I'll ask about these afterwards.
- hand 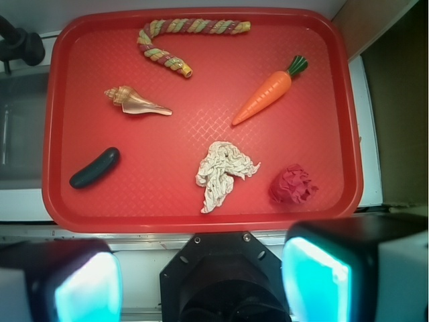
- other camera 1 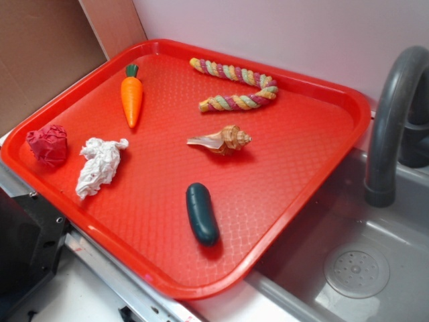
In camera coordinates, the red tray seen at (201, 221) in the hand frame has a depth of 26.8 cm.
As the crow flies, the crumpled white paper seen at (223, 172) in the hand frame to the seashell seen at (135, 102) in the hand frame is 13.9 cm.
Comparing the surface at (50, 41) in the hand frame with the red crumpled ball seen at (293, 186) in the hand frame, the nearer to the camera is the red crumpled ball seen at (293, 186) in the hand frame.
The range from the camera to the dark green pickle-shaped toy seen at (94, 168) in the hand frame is 26.7 cm.
